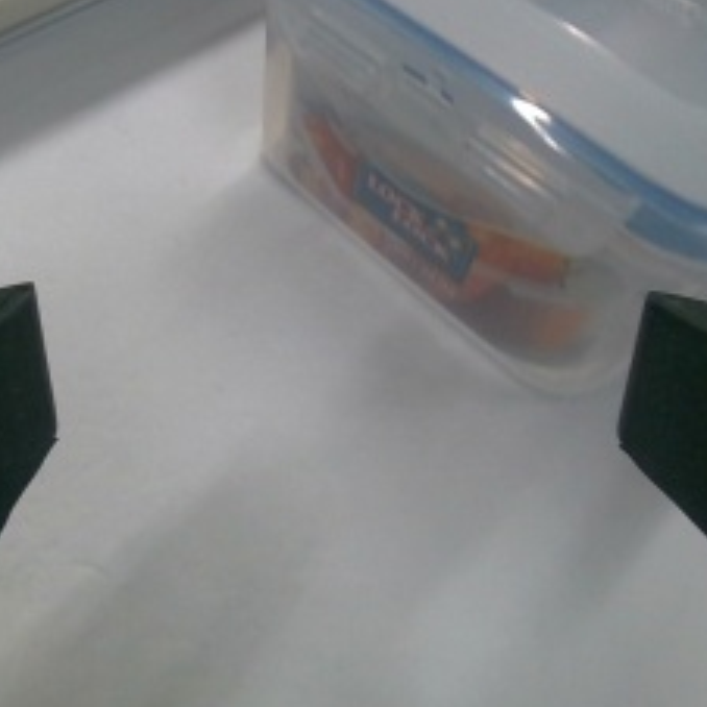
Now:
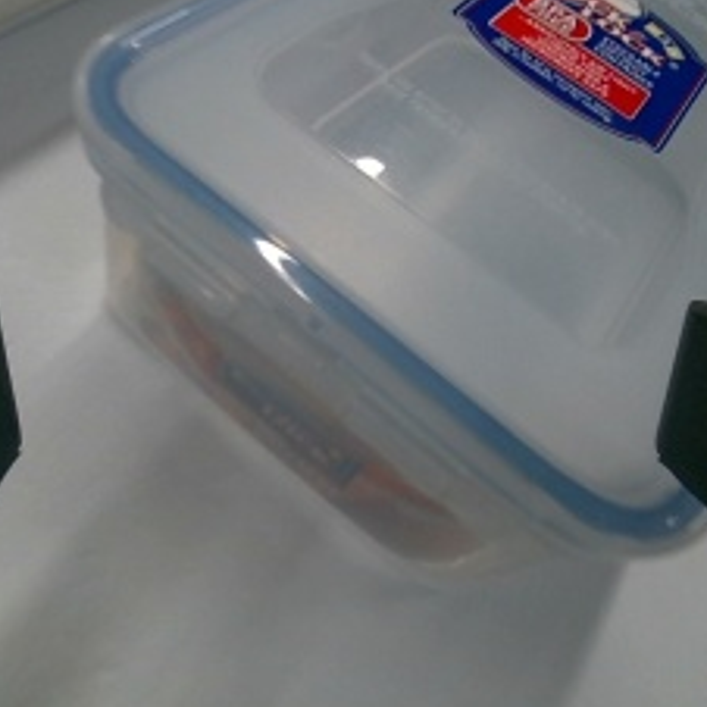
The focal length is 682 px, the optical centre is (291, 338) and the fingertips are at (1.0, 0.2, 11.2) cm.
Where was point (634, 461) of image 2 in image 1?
out of view
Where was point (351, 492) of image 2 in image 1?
[469, 288]
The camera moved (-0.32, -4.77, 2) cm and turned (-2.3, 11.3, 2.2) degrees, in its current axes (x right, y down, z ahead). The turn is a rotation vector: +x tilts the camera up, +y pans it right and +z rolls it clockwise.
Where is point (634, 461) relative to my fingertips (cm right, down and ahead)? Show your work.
Same point in image 1: out of view, so can't triangulate
Estimated depth ≈ 8.7 cm
Right of the camera = (x - centre x) * depth / focal length = (634 - 291) * 8.7 / 682 = 4.4 cm
Down from the camera = (y - centre y) * depth / focal length = (461 - 338) * 8.7 / 682 = 1.6 cm
Offset = (right, down, depth) - fingertips = (4.4, 1.6, 8.7) - (1.0, 0.2, 11.2) = (3.4, 1.4, -2.5) cm
Would closing now pinch that exact spot? maybe
